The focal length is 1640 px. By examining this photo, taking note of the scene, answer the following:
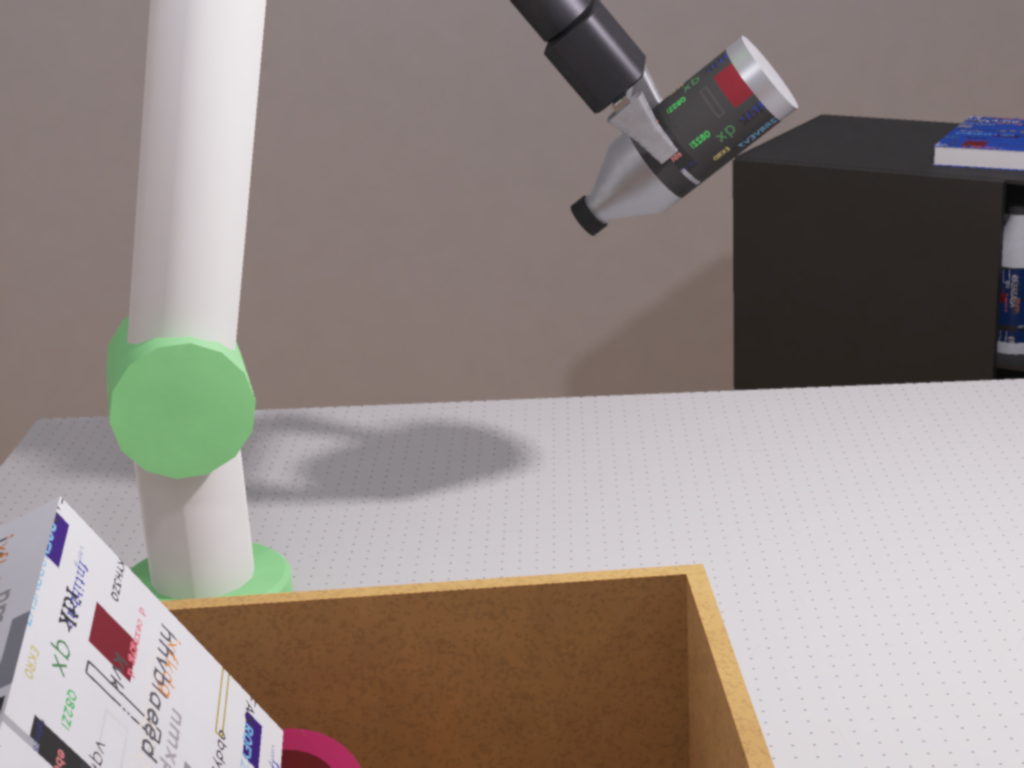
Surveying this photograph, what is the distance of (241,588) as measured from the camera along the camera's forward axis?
1.257 meters

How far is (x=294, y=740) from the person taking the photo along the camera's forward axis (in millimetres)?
884

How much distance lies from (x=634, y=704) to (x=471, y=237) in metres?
2.615

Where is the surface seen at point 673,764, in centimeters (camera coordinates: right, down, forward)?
(9.8, 23.0, 99.3)

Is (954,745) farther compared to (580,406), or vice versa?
(580,406)

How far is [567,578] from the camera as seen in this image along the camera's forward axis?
0.951 m

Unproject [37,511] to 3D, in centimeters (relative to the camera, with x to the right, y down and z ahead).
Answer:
(-22.3, 6.0, 77.2)

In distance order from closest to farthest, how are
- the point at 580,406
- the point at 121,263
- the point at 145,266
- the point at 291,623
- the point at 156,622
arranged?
the point at 156,622, the point at 291,623, the point at 145,266, the point at 580,406, the point at 121,263

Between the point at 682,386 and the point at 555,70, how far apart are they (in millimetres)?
792

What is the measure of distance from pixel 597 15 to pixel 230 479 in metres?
0.439

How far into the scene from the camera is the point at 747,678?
1162mm

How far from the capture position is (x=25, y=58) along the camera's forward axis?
322.1 cm

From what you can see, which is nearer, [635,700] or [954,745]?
[635,700]

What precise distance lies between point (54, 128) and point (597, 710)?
2591mm

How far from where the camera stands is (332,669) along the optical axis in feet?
3.148

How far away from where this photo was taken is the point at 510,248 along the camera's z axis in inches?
140.35

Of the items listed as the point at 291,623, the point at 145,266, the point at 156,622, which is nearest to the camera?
the point at 156,622

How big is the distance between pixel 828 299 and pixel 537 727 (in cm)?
129.0

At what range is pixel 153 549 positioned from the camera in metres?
1.243

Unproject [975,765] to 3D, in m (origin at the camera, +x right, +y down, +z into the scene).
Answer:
(0.296, 0.244, 1.048)

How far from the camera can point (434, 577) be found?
1.334 m

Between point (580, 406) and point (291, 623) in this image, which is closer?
point (291, 623)

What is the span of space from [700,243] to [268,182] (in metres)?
0.964
